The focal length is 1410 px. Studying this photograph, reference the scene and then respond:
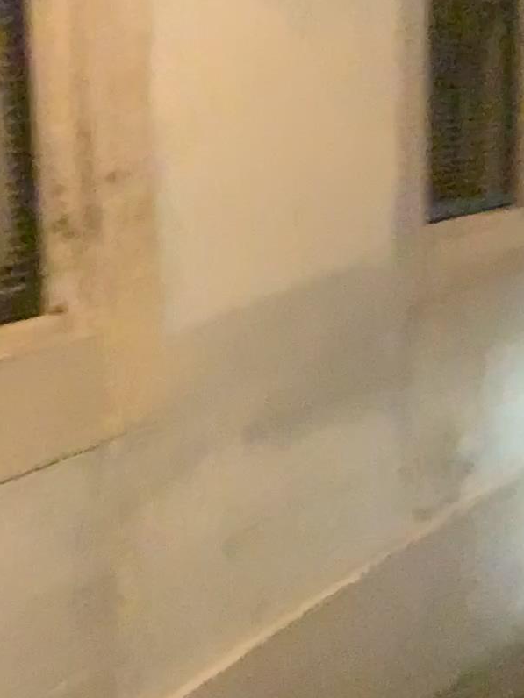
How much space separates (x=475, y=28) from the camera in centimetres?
355

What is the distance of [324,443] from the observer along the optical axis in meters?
2.71

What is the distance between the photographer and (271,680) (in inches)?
100

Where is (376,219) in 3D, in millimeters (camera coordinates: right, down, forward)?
(232, -262, 2886)

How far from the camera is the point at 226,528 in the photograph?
2.37 metres

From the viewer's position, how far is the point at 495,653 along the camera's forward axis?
3.63 m

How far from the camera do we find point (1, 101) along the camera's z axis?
1.89m

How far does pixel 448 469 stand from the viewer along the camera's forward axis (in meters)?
3.33

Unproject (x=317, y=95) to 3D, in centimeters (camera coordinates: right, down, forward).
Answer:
(10, -46, 260)

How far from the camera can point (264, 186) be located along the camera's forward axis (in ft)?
7.97

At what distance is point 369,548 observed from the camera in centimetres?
293
